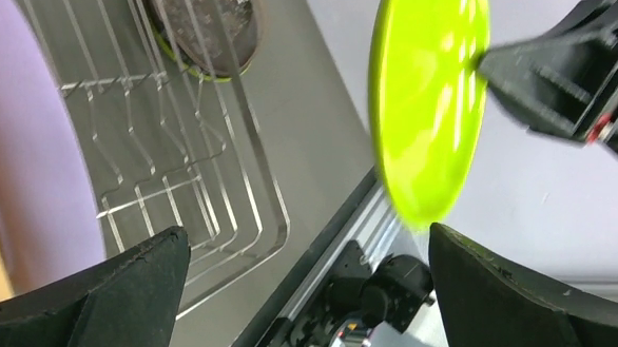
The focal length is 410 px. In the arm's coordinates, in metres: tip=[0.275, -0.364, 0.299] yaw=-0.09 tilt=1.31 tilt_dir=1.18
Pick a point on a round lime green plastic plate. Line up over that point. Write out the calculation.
Round lime green plastic plate: at (430, 35)
Where the gripper would land: (52, 275)
Gap right in the picture ~ 0.065 m
Gap up in the picture ~ 0.109 m
Picture right, in the arm's axes = (cos(yaw), sin(yaw)) = (cos(-0.09), sin(-0.09)) = (0.996, -0.090)
Picture up, in the arm's axes = (-sin(yaw), cos(yaw)) = (0.090, 0.996)
Move = gap right * picture right + gap up * picture up = 0.065 * (0.996, -0.090) + 0.109 * (0.090, 0.996) = (0.075, 0.103) m
New position = tip + move = (0.275, -0.364) + (0.075, 0.103) = (0.350, -0.261) m
Distance to move = sqrt(0.075**2 + 0.103**2) = 0.127 m
Lined up already (within 0.02 m)? 0.127 >= 0.02, so no
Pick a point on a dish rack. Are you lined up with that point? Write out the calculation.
Dish rack: at (170, 140)
Where the gripper would land: (52, 275)
Gap right in the picture ~ 0.085 m
Gap up in the picture ~ 0.143 m
Picture right, in the arm's axes = (cos(yaw), sin(yaw)) = (cos(-0.09), sin(-0.09)) = (0.996, -0.090)
Picture up, in the arm's axes = (-sin(yaw), cos(yaw)) = (0.090, 0.996)
Move = gap right * picture right + gap up * picture up = 0.085 * (0.996, -0.090) + 0.143 * (0.090, 0.996) = (0.098, 0.135) m
New position = tip + move = (0.275, -0.364) + (0.098, 0.135) = (0.373, -0.229) m
Distance to move = sqrt(0.098**2 + 0.135**2) = 0.167 m
Lined up (within 0.02 m)? 0.167 >= 0.02, so no
